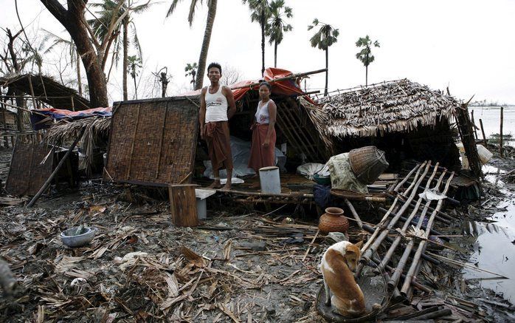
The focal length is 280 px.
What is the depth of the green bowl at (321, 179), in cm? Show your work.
Opposite edges: (313, 178), (330, 180)
True span ≈ 31.3 cm
Apparent span = √((330 − 313)² + (180 − 178)²) = 17 px
Distance = focal length × true span / apparent span = 280 × 31.3 / 17 = 515.5 cm
